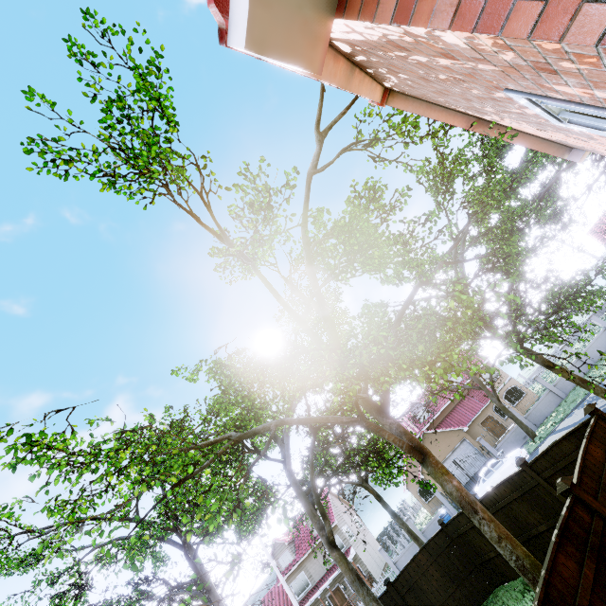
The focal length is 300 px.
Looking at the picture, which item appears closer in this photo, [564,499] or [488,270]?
[564,499]

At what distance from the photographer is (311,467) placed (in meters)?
13.1

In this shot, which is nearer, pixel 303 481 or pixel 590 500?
pixel 590 500

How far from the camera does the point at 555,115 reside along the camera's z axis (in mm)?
3367

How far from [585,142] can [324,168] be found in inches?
231

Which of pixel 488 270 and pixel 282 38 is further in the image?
pixel 488 270

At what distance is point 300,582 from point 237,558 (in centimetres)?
3510

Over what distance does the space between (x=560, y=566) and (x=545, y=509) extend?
6311 mm

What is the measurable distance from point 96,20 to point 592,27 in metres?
9.43

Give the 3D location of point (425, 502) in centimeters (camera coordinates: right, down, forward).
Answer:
(1381, 2245, 3412)

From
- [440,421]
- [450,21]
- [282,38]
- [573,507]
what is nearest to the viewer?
[450,21]

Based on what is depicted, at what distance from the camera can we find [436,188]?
1413cm

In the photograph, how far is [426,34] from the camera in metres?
1.67

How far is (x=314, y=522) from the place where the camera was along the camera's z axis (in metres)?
13.4

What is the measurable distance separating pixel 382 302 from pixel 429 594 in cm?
1630

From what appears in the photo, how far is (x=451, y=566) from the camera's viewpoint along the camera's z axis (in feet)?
39.5

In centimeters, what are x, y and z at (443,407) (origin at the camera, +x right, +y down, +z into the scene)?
(1700, 1265, 3662)

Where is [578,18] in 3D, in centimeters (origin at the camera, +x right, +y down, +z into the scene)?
(106, -109, 117)

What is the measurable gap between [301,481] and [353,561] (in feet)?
70.1

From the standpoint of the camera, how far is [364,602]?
11648mm

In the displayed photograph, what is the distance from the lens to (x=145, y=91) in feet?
22.1

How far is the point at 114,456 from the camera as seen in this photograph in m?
6.61

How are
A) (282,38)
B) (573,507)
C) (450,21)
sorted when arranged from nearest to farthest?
(450,21), (282,38), (573,507)
